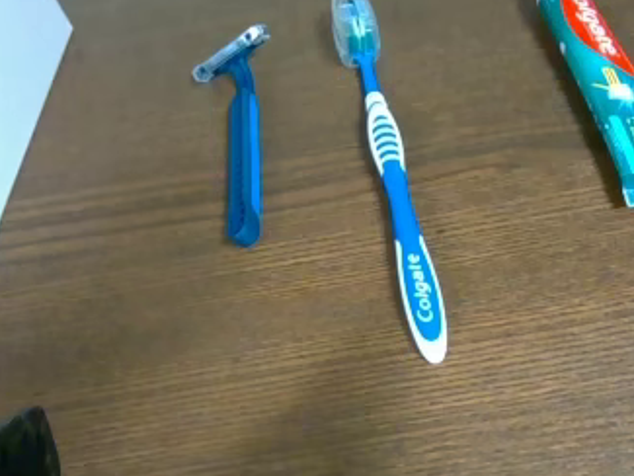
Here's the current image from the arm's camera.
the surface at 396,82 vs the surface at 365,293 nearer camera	the surface at 365,293
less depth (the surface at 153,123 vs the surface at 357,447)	the surface at 357,447
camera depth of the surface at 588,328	21.5 centimetres
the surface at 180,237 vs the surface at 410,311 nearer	the surface at 410,311
